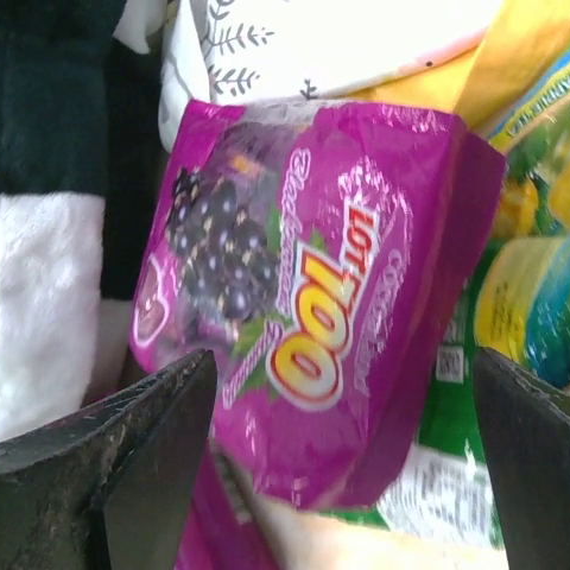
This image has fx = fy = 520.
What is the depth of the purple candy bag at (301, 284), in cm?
17.1
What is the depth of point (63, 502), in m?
0.070
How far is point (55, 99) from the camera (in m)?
0.244
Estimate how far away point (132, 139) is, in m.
0.289
